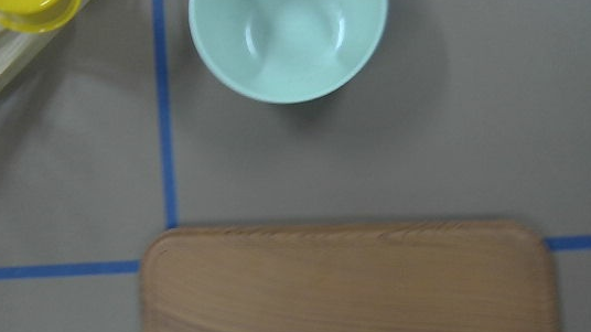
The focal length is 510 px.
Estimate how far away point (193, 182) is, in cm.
40.5
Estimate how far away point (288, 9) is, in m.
0.397
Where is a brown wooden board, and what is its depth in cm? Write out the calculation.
Pixel: (419, 322)
Edges: (144, 331), (558, 323)
Size in the image = √((558 - 144)² + (331 - 323)²) = 414 px
Real size ≈ 30.1 cm
Depth = focal length × real size / size in the image = 510 × 30.1 / 414 = 37.1 cm
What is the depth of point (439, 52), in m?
0.386
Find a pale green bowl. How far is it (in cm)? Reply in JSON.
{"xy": [287, 15], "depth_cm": 39.7}
